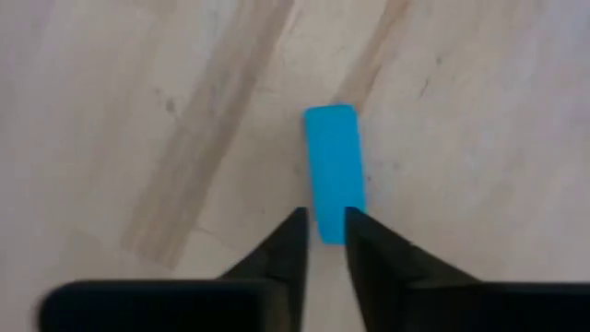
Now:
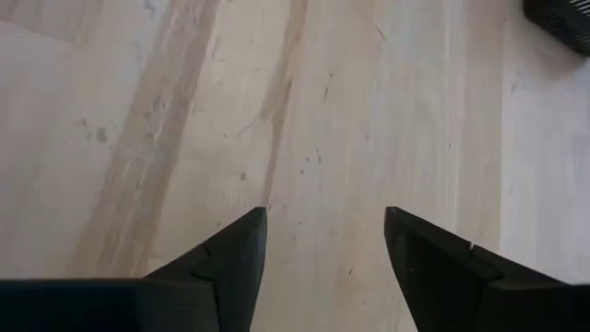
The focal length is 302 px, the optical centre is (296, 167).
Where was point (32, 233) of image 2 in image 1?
[106, 184]
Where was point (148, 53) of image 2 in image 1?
[226, 24]
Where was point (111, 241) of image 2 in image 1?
[162, 205]
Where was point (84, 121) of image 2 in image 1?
[158, 89]
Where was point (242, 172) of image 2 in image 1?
[297, 167]
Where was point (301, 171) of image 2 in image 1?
[368, 176]
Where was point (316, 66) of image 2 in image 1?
[418, 49]
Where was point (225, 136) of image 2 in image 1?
[288, 121]
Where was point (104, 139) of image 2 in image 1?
[172, 109]
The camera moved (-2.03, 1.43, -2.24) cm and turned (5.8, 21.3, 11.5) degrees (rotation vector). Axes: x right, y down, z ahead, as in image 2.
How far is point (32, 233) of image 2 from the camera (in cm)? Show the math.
Same point in image 1: (106, 184)
Lens distortion: small
With the camera's turn undone = (106, 184) rotated by (-5.8, -21.3, -11.5) degrees = (-103, 298)
Disparity in x = -103 − 32 = -135 px
Pixels from centre = -103 − 296 = -399 px
Depth = (focal length × move right − pixels from centre × move ahead) / disparity = (302 × (-2.03) − (-399) × (-2.24)) / (-135) = (-613.06 − 893.76) / (-135) = -1506.82 / (-135) = 11.2 cm
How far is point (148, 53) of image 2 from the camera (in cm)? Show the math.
Same point in image 1: (226, 24)
Lens distortion: small
With the camera's turn undone = (226, 24) rotated by (-5.8, -21.3, -11.5) degrees = (66, 68)
Disparity in x = 66 − 148 = -82 px
Pixels from centre = 66 − 296 = -230 px
Depth = (focal length × move right − pixels from centre × move ahead) / disparity = (302 × (-2.03) − (-230) × (-2.24)) / (-82) = (-613.06 − 515.2) / (-82) = -1128.26 / (-82) = 13.8 cm
